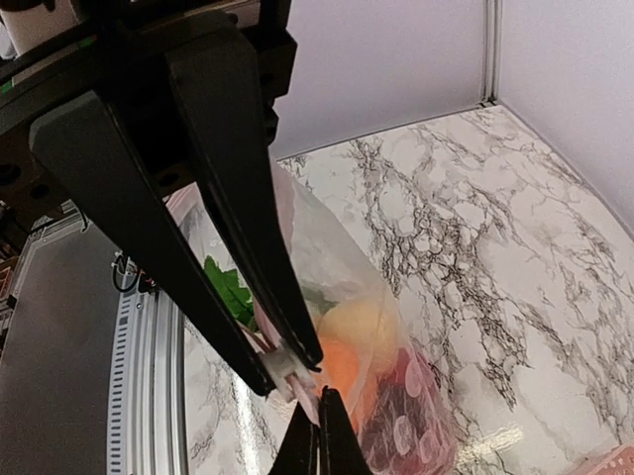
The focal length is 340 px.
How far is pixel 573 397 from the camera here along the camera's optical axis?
0.279m

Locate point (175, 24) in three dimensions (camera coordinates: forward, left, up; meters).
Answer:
(0.067, 0.032, 0.051)

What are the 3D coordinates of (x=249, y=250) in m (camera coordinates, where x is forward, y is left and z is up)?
(0.072, 0.013, -0.003)

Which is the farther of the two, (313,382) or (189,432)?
(189,432)

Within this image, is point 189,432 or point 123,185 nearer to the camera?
point 123,185

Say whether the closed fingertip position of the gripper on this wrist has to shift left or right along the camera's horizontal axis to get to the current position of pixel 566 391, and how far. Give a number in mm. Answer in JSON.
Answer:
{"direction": "right", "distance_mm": 294}

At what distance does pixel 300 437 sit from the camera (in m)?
0.069

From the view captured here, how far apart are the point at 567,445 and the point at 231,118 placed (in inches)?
16.96

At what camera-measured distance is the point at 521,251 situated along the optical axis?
0.418 metres

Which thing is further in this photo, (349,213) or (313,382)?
(349,213)

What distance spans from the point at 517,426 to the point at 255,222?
382 millimetres

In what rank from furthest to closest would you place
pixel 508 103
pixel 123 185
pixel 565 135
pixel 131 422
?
1. pixel 508 103
2. pixel 565 135
3. pixel 131 422
4. pixel 123 185

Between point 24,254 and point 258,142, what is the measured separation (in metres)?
1.018

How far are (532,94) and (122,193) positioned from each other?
2.490ft

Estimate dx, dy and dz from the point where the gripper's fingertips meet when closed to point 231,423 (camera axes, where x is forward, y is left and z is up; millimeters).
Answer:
(271, 95, -176)

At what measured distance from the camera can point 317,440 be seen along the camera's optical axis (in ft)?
0.242

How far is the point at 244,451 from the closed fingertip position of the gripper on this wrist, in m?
0.324

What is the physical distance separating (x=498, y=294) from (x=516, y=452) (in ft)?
0.657

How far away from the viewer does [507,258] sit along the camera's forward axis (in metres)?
0.418

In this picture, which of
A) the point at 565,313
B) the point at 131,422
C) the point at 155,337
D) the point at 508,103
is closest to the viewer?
the point at 565,313

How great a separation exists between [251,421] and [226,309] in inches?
14.08

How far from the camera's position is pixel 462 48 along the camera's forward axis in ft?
2.022

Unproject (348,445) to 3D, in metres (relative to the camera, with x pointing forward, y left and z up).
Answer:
(0.065, -0.009, -0.047)

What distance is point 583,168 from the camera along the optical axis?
18.84 inches

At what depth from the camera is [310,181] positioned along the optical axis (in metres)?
0.611

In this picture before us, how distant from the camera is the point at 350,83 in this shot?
63.7 centimetres

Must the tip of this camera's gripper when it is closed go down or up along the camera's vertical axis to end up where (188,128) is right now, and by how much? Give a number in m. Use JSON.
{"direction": "up", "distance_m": 0.074}
